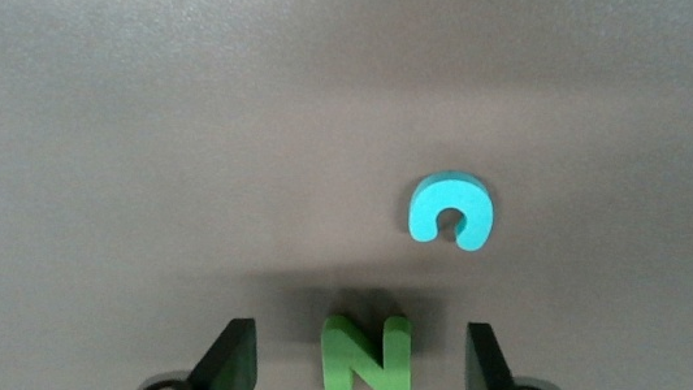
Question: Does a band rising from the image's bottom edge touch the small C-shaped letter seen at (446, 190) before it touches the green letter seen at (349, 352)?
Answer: No.

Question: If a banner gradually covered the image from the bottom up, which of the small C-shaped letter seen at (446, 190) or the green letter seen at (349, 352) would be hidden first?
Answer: The green letter.

